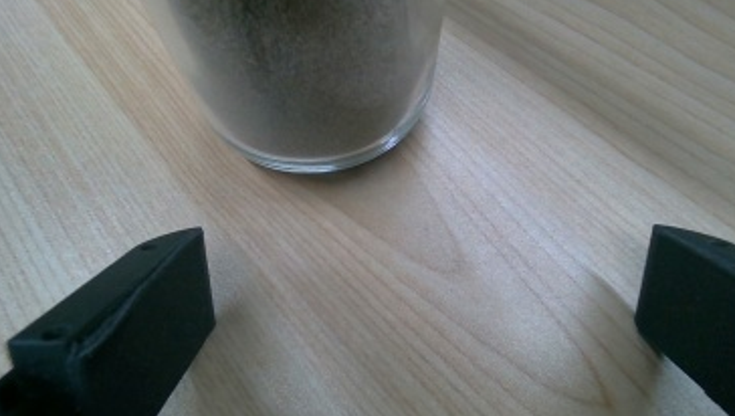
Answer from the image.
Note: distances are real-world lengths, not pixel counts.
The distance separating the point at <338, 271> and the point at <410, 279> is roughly 2 centimetres.
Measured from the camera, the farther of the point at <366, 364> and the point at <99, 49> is the point at <99, 49>.
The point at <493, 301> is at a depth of 13 centimetres.
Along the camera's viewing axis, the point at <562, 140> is 16 centimetres out.
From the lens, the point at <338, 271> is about 14 centimetres away.
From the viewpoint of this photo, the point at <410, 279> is 13 centimetres away.
